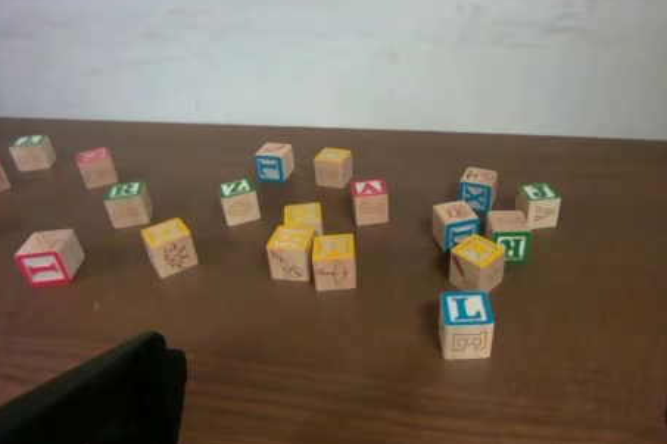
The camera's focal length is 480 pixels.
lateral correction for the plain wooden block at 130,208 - Left.
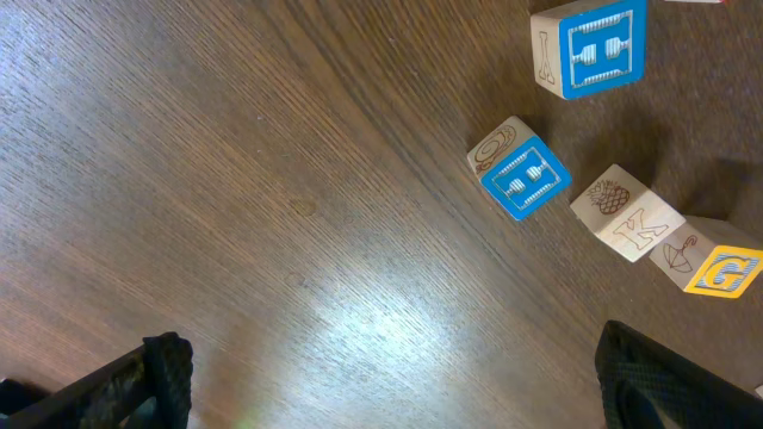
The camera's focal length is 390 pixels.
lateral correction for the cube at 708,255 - Right.
